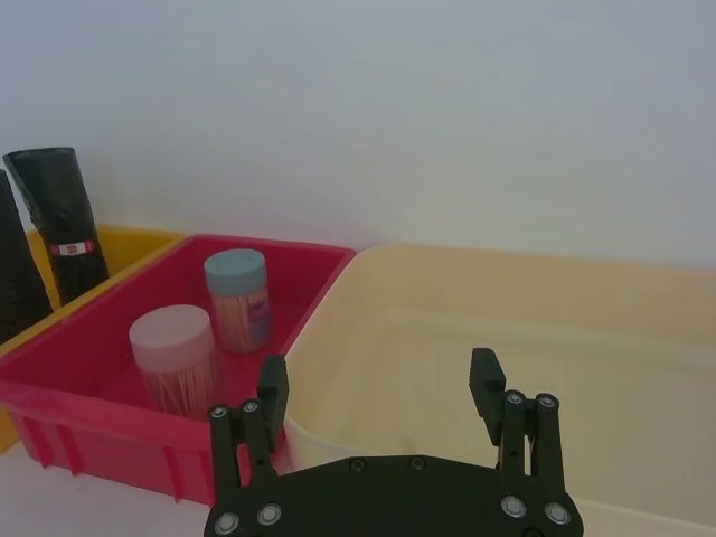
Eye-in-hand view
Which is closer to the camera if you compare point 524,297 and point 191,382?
point 191,382
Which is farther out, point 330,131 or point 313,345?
point 330,131
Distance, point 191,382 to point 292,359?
7.4 centimeters
